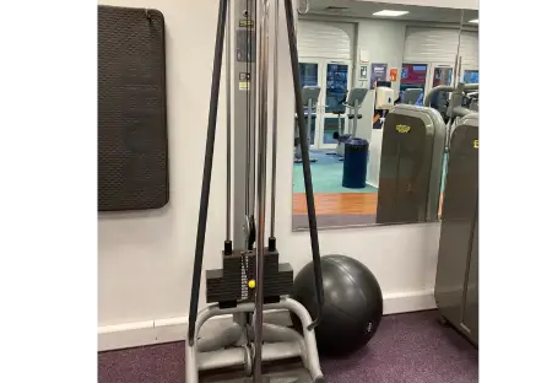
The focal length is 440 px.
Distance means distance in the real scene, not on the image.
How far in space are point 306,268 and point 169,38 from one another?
1480 millimetres

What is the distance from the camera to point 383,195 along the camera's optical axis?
10.3 ft

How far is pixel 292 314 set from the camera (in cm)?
255

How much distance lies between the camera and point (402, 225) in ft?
9.80

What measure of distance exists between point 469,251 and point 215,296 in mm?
1523

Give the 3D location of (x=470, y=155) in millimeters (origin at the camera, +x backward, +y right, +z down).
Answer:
(-2572, 1153, -214)

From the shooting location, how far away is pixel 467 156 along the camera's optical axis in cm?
259

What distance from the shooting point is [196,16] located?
7.59 feet

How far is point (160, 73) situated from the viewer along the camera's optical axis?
231cm

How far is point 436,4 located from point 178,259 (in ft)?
7.31

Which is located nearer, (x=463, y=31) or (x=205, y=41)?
(x=205, y=41)

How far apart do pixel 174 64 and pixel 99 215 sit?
0.93 meters

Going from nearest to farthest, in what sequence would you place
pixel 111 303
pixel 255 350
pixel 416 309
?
pixel 255 350, pixel 111 303, pixel 416 309

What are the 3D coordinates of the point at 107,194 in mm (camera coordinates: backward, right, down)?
(-2388, -902, 15)

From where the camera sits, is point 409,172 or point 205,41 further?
point 409,172

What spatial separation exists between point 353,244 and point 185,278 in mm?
1083

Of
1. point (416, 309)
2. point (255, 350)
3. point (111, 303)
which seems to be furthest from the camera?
point (416, 309)

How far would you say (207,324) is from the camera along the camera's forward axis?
2786 mm

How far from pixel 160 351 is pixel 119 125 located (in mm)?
1305

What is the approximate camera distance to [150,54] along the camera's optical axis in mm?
2273

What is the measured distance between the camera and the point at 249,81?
2.15m

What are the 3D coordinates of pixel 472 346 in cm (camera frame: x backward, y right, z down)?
(-269, 119, 94)

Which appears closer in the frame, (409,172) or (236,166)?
(236,166)
